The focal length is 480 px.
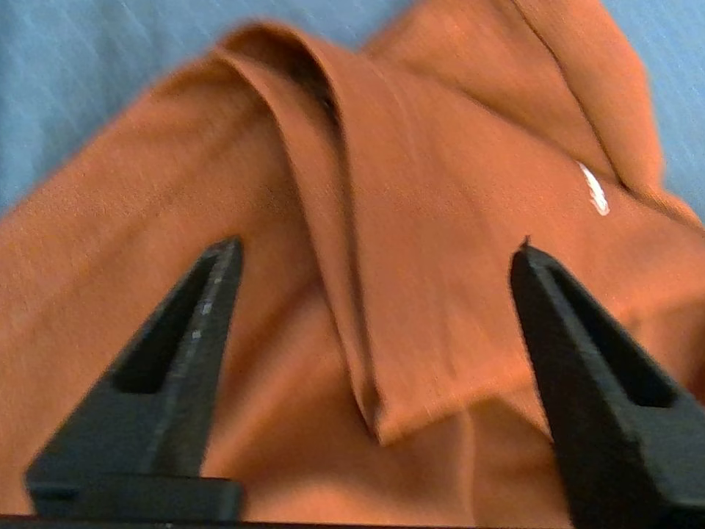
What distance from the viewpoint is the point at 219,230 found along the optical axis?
0.434 ft

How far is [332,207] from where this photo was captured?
137mm

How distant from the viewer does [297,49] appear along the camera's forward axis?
133mm

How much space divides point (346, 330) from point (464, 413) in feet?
0.176

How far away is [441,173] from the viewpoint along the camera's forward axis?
147 mm

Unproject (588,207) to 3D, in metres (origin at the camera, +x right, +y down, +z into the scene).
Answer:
(0.082, -0.020, 0.169)

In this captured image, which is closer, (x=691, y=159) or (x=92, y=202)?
(x=92, y=202)

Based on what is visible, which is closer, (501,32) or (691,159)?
(501,32)

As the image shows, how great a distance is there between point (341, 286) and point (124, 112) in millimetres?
73

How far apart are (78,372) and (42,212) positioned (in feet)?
0.135

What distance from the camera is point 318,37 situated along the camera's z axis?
0.132 m

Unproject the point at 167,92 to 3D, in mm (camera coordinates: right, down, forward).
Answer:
(-47, -44, 121)

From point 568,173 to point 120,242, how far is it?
0.468 feet

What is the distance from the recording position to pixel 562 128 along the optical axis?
16.1 cm

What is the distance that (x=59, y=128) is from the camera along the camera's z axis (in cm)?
11.3

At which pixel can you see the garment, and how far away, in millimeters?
[455, 220], 148 millimeters

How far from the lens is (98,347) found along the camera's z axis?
0.400 ft

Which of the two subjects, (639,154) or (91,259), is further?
(639,154)
